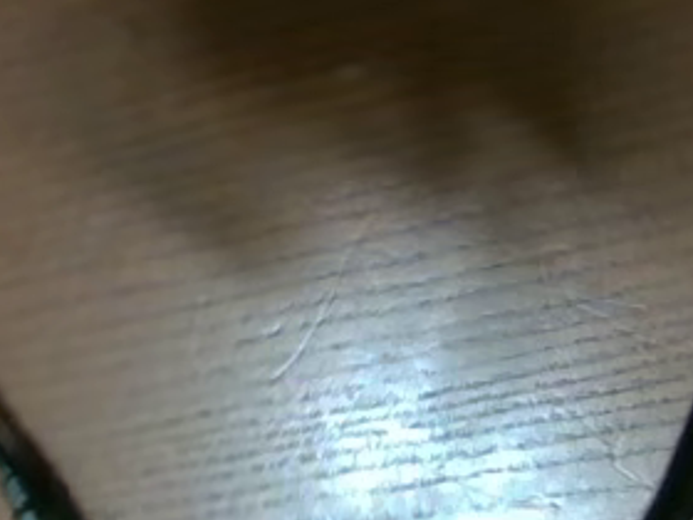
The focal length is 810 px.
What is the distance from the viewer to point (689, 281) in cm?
15.1

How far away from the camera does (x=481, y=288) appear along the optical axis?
155mm

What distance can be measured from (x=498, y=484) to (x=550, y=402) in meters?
0.021

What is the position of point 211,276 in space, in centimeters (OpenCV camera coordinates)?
(-2.6, 0.3, 16.0)

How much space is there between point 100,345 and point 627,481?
0.366 ft

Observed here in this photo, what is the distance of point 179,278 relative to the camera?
16.1 centimetres

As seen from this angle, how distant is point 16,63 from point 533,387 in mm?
116

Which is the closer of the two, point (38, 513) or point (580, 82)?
point (580, 82)

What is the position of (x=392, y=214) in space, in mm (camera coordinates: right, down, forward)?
(9, -9, 154)

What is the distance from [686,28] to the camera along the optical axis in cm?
14.1

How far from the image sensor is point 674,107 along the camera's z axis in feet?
0.474

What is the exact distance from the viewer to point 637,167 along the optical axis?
14.7 cm

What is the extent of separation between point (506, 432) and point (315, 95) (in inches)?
3.00

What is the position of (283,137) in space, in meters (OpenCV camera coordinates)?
(-0.011, -0.023, 0.153)

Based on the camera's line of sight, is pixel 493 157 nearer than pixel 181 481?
Yes

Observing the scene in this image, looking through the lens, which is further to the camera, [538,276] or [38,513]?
[38,513]

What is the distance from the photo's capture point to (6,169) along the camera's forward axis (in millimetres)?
160

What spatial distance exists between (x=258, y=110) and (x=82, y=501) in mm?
91

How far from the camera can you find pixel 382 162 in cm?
15.2

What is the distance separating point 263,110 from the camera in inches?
5.99

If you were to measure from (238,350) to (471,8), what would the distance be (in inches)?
3.10
